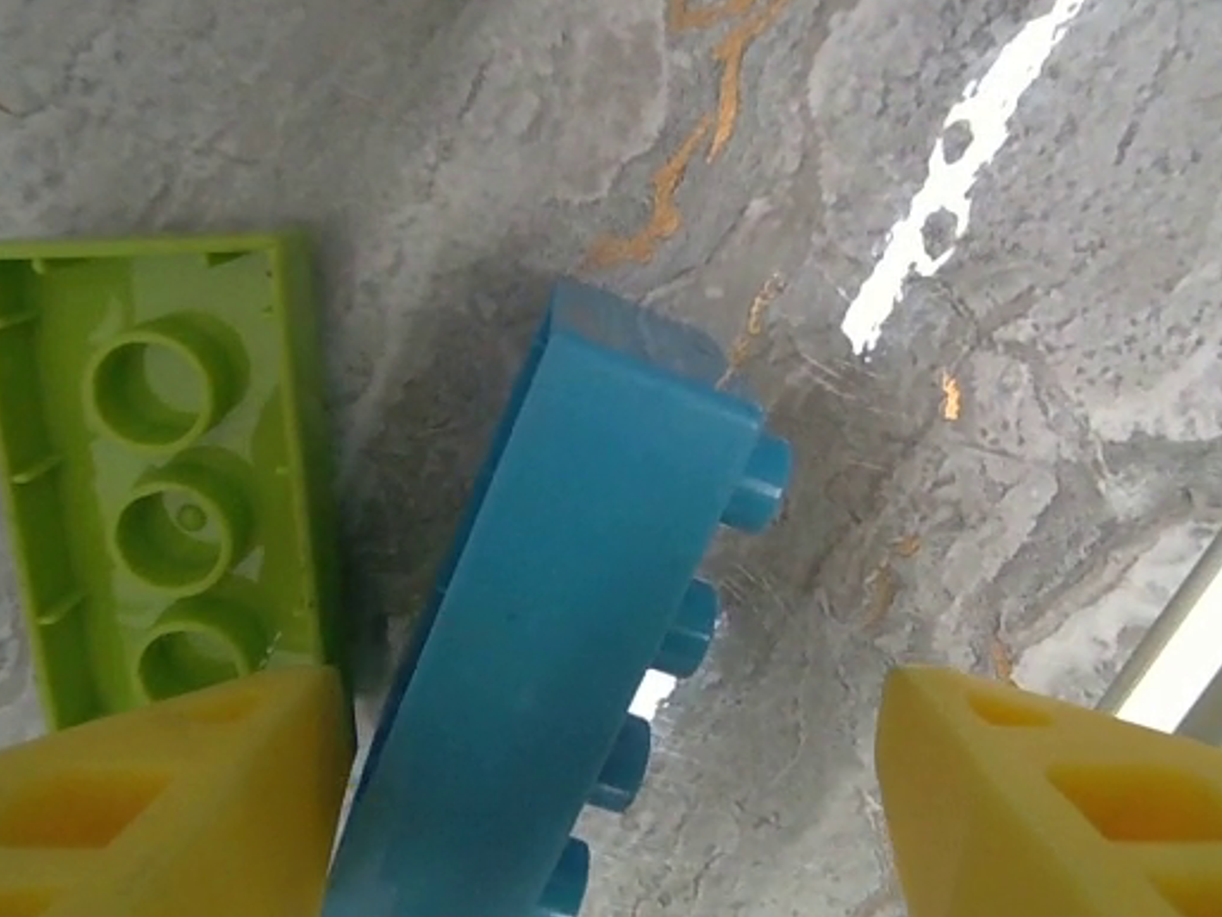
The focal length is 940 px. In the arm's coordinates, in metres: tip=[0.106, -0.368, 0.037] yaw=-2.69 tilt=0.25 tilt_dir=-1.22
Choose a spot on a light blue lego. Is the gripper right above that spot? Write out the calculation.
Light blue lego: pixel (613, 477)
Going straight down, the gripper lands at: (613, 717)
Offset right in the picture ≈ 0.000 m
Offset up in the picture ≈ 0.028 m
Picture right, in the arm's axes = (cos(yaw), sin(yaw)) = (cos(-2.69), sin(-2.69)) = (-0.900, -0.436)
Picture up, in the arm's axes = (-sin(yaw), cos(yaw)) = (0.436, -0.900)
Move = offset right × picture right + offset up × picture up = 0.000 × (-0.900, -0.436) + 0.028 × (0.436, -0.900) = (0.012, -0.025) m
Target = tip + move = (0.106, -0.368) + (0.012, -0.025) = (0.118, -0.393) m
Length of the move = √(0.012² + (-0.025)²) = 0.028 m
Lined up (within 0.02 m)? 0.028 ≥ 0.02, so no
